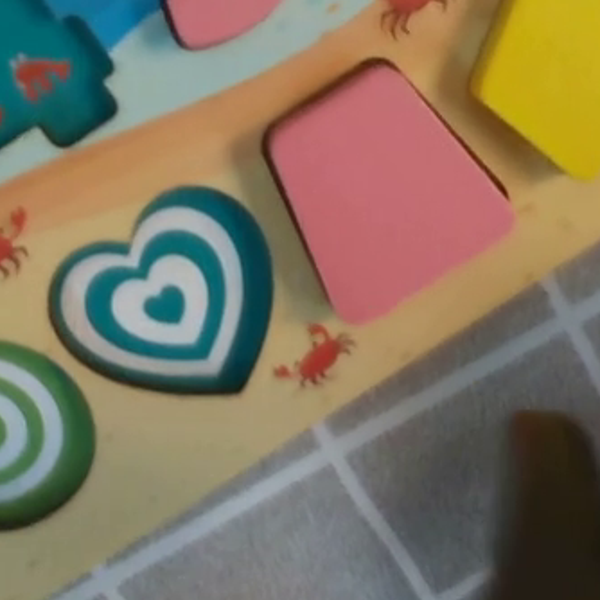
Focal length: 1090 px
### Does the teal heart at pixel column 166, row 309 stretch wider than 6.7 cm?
no

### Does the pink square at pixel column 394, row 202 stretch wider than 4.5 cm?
no

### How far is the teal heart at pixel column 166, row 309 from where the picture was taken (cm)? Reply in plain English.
The depth of the teal heart at pixel column 166, row 309 is 18.1 cm.

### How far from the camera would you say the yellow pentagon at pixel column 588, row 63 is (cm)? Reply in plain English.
Measured from the camera, the yellow pentagon at pixel column 588, row 63 is 16.7 cm away.

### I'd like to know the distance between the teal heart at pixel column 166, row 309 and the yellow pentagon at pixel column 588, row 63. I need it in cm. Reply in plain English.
The straight-line distance between the teal heart at pixel column 166, row 309 and the yellow pentagon at pixel column 588, row 63 is 7.8 cm.

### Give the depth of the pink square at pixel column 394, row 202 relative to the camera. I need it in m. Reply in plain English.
In camera coordinates, the pink square at pixel column 394, row 202 has a depth of 0.168 m.

